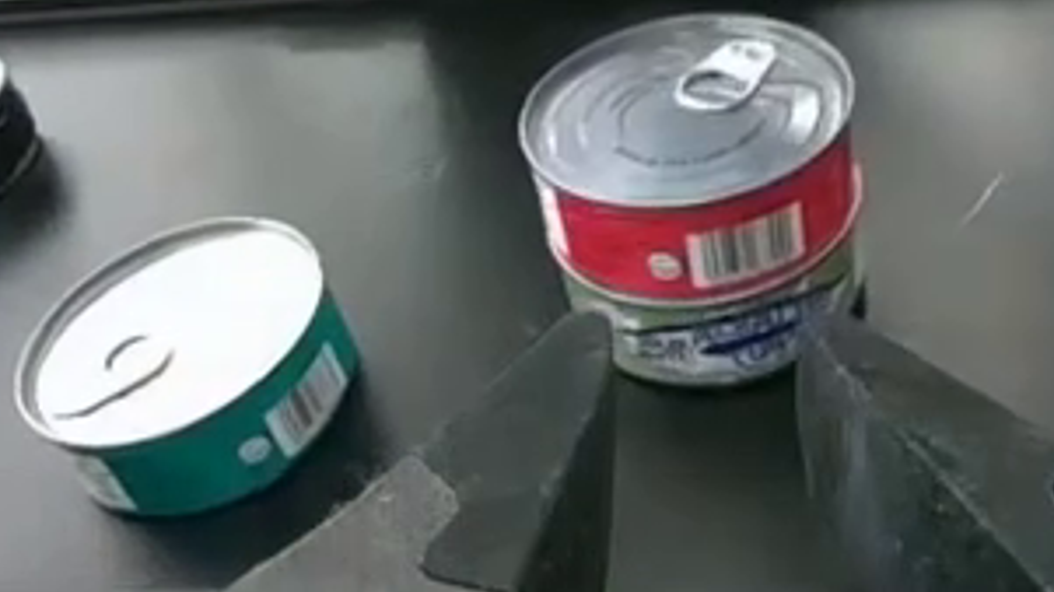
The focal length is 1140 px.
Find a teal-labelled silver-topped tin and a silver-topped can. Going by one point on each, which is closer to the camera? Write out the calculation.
Teal-labelled silver-topped tin: at (187, 362), depth ≈ 30.1 cm
Silver-topped can: at (684, 127), depth ≈ 27.2 cm
Compare the depths: 27.2 < 30.1
Closer to the camera: silver-topped can
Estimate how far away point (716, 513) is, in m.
0.268
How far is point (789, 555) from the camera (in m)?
0.256
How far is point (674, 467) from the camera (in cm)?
28.0
